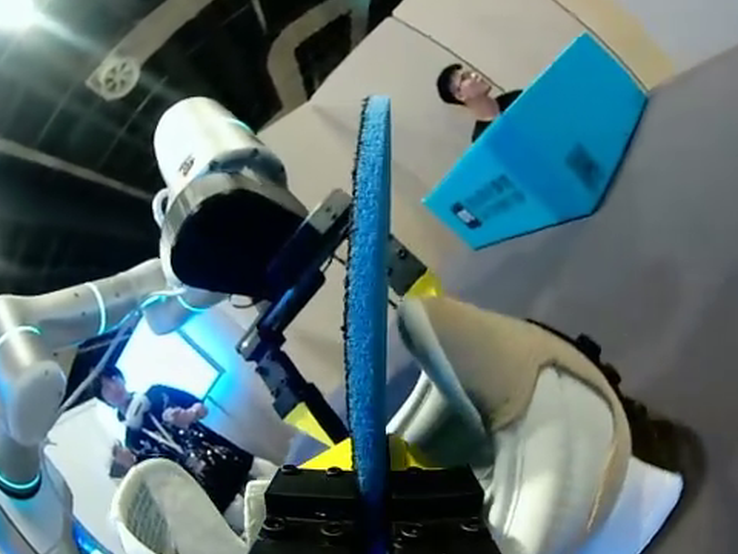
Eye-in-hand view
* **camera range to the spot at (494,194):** 410 mm
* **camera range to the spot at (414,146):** 1798 mm
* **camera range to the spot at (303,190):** 1655 mm
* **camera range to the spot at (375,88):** 1743 mm
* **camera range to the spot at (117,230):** 3833 mm
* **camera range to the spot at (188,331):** 1808 mm
